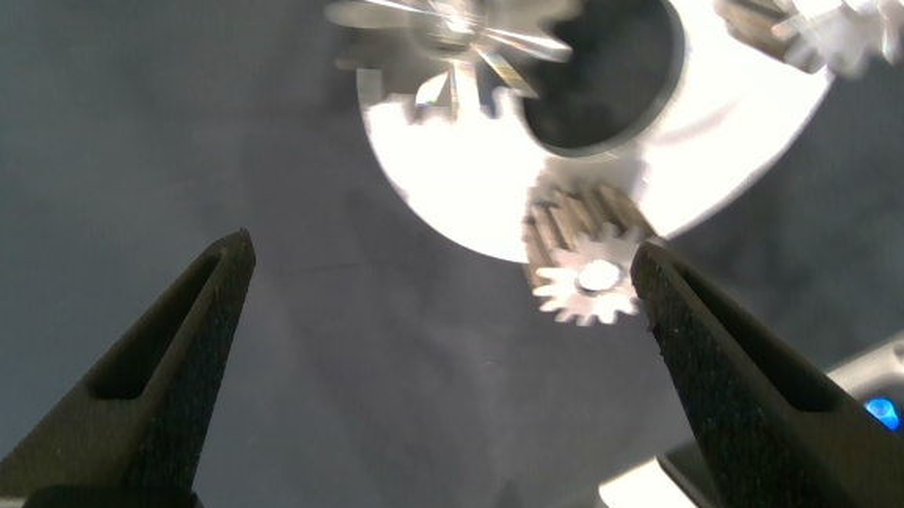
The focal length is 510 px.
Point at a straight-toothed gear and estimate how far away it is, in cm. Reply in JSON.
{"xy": [581, 251], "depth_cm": 15.4}
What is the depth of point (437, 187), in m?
0.17
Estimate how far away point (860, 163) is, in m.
0.18
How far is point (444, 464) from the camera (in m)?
0.29
